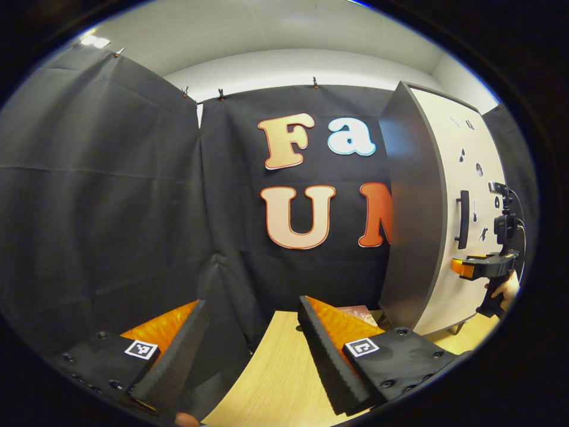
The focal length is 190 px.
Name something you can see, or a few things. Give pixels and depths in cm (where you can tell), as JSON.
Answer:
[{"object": "reddish-brown coaster", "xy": [358, 312], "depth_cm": 57.9}, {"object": "cabinet", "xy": [409, 207], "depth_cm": 49.9}, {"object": "table", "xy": [275, 379]}, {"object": "black cloth wall", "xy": [98, 207], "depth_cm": 30.1}, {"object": "black vertical handle", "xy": [463, 219]}]

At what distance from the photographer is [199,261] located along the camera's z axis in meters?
0.698

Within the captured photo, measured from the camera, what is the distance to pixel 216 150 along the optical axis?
0.864 meters

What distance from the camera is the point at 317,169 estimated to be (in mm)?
828

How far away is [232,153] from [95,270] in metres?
0.828

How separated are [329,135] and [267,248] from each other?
27.07 inches

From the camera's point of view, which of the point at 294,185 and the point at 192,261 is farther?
the point at 294,185

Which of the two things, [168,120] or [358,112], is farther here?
[358,112]

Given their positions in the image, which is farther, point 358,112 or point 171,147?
point 358,112

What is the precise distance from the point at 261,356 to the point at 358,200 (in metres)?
0.783

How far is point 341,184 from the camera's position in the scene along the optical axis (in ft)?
2.637

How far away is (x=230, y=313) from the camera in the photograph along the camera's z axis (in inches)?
31.87

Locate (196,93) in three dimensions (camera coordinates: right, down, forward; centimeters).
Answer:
(-51.9, -89.0, 89.5)

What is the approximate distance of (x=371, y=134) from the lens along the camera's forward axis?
0.795 metres

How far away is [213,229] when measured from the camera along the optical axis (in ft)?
2.704

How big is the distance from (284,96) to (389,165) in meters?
0.693

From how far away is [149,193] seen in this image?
49.1 centimetres

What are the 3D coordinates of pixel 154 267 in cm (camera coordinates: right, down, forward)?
(-39.7, 19.4, 46.9)
